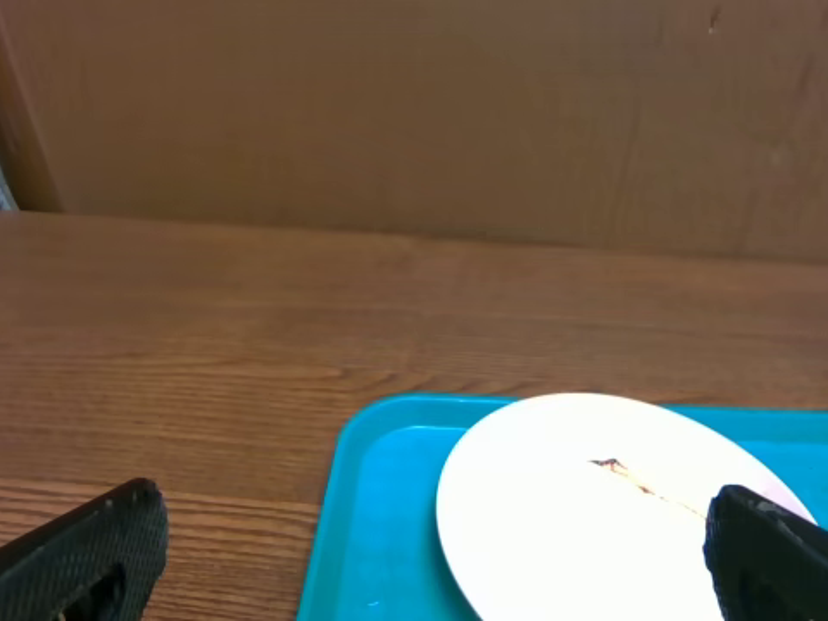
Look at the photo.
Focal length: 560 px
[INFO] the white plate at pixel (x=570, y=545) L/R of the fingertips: right
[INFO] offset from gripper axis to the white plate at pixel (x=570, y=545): 6.5 cm to the right and 15.1 cm down
